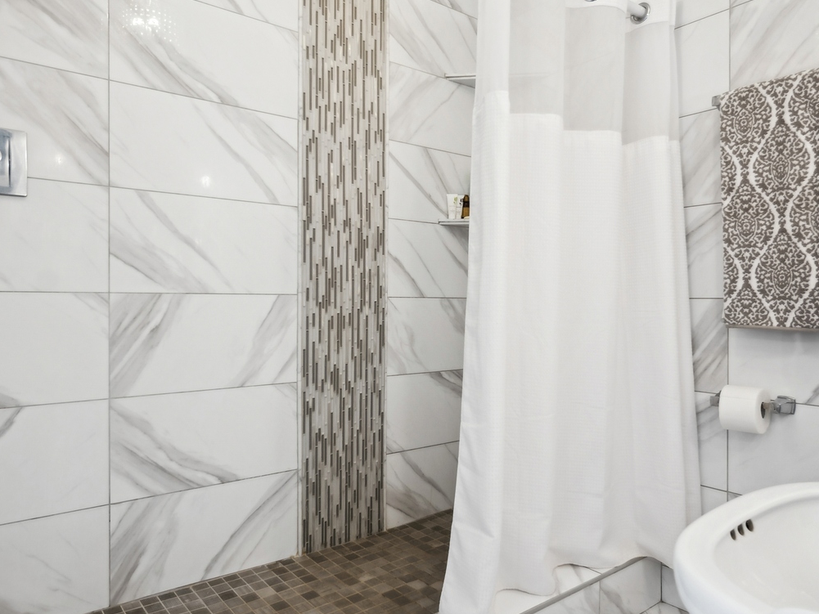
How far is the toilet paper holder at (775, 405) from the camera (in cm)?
170.3
